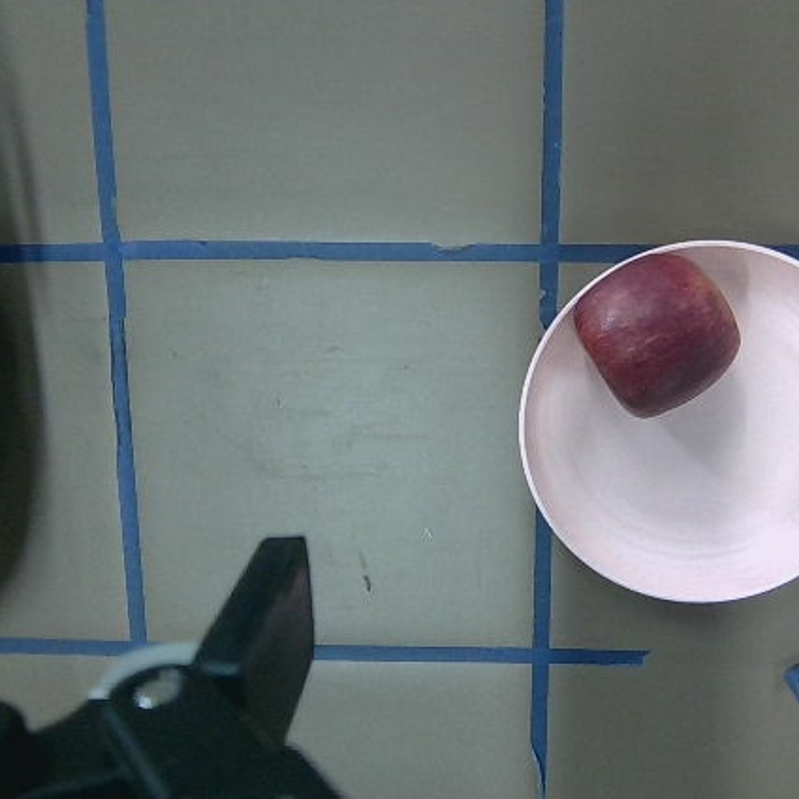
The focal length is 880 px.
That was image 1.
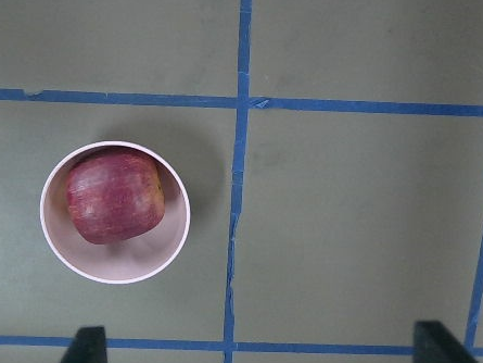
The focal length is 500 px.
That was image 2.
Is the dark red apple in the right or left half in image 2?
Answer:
left
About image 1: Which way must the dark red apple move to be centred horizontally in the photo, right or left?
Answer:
left
